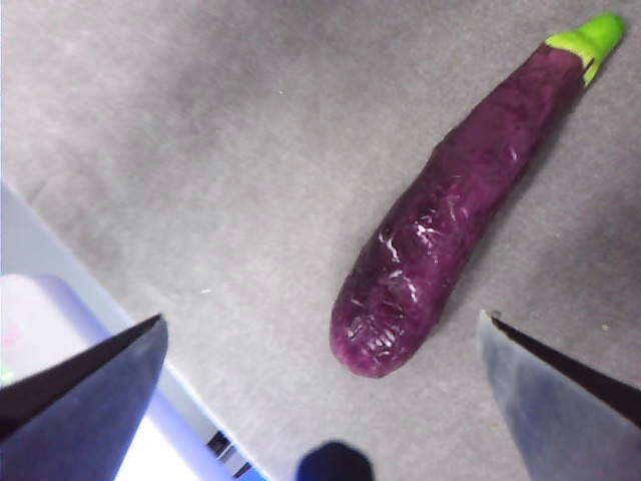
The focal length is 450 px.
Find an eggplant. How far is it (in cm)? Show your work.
Pixel: (402, 280)
Edge pixels: (347, 366), (562, 32)
Apparent size = √((562 − 347)² + (366 − 32)²) = 397 px
True size ≈ 15.0 cm
Distance from the camera = focal length × true size ÷ apparent size = 450 × 15.0 ÷ 397 = 17.0 cm
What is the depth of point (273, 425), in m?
0.21
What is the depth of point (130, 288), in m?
0.24
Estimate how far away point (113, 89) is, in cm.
24.9
